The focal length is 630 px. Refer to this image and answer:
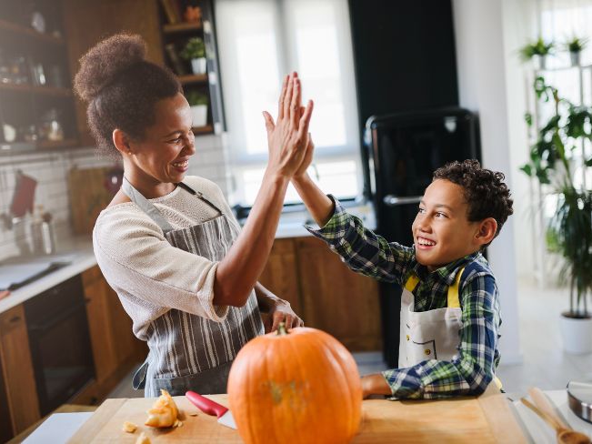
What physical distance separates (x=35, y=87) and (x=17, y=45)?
10.7 inches

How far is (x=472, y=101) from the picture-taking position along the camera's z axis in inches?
146

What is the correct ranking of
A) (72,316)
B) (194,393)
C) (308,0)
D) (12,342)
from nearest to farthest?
(194,393) → (12,342) → (72,316) → (308,0)

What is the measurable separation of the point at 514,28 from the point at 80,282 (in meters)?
3.95

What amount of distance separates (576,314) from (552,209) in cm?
167

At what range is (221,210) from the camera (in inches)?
54.6

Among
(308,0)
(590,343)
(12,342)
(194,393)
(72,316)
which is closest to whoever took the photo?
(194,393)

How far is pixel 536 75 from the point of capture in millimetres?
4655

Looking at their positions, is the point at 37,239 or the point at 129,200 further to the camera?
the point at 37,239

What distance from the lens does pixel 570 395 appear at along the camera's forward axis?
3.38 ft

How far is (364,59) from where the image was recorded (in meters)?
4.31

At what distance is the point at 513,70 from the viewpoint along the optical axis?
523 centimetres

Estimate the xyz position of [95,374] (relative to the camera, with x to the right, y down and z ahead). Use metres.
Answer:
(-1.08, 0.83, 3.38)

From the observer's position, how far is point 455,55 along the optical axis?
13.8 ft

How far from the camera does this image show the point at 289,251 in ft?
12.5

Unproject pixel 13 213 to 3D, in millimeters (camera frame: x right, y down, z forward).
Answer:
(-1617, -49, 3562)

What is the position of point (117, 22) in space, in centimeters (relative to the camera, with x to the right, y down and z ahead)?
(-112, -125, 391)

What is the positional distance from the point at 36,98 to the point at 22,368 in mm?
1773

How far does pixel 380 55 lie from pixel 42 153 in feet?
7.62

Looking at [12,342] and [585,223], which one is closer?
[12,342]

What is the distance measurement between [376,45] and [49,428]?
3.63 m

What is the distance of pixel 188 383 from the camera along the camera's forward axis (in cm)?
126
